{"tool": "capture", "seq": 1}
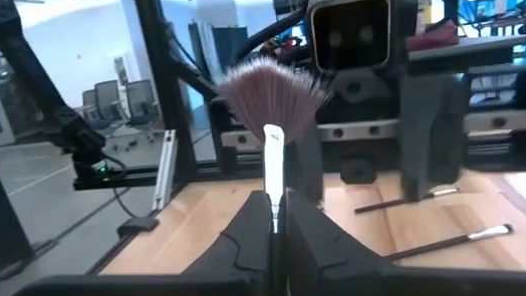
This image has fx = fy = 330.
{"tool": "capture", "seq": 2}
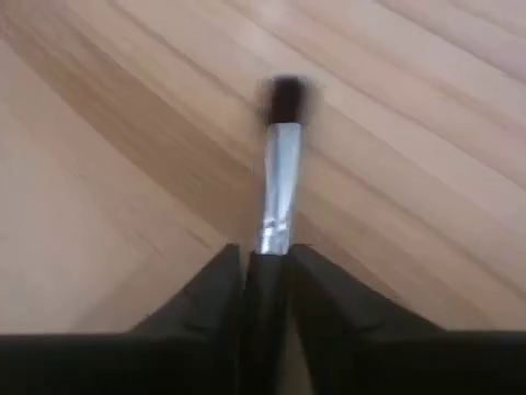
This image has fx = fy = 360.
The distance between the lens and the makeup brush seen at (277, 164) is 108 millimetres.
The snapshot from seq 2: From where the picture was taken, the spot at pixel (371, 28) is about 149 millimetres away.
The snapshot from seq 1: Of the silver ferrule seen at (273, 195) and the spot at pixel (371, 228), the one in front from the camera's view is the silver ferrule seen at (273, 195).
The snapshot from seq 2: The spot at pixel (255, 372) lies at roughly 87 millimetres from the camera.
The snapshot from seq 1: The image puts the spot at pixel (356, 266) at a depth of 62 millimetres.
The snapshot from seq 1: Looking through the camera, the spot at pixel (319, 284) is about 63 millimetres away.
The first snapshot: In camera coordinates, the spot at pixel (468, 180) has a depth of 453 millimetres.
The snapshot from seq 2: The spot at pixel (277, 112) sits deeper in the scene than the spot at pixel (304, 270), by 25 millimetres.
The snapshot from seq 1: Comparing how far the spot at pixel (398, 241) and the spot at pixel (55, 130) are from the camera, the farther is the spot at pixel (55, 130).
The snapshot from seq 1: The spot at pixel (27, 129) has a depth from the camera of 4107 millimetres.
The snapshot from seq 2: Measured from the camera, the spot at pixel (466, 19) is 159 millimetres away.
